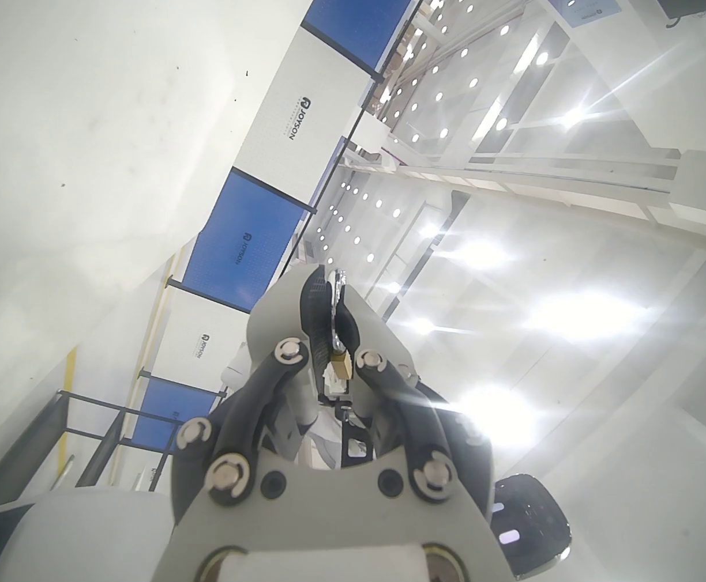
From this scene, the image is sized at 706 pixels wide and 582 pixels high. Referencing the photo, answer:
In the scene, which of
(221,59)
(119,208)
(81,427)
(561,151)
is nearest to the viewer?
(119,208)

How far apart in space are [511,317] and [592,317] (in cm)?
108.4

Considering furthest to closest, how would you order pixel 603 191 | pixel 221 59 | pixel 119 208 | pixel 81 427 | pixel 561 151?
pixel 561 151
pixel 603 191
pixel 81 427
pixel 221 59
pixel 119 208

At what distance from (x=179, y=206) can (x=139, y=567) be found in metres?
0.467

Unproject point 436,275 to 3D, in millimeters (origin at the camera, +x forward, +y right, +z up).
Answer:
(6000, 1791, 340)

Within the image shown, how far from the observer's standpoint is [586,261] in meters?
4.184

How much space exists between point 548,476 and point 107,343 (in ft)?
19.258

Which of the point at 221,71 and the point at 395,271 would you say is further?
the point at 395,271

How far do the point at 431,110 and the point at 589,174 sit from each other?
4.733 m

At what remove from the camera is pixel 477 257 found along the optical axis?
17.851 ft

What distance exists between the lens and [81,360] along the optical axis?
1.811 metres

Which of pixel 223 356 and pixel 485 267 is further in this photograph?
pixel 485 267

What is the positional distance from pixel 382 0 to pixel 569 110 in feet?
11.438

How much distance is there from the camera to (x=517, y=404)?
14.943 ft

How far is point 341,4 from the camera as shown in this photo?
2371 mm

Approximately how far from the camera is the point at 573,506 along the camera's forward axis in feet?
12.051

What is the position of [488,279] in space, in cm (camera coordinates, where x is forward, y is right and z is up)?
(510.8, 247.8, 21.6)

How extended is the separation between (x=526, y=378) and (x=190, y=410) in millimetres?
5663

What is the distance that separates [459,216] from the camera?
19.986ft

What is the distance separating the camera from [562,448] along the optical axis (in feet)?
13.076

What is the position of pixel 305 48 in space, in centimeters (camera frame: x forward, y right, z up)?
(249.1, -44.3, 227.0)

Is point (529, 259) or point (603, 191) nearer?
point (603, 191)

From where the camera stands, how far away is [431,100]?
7.313 meters
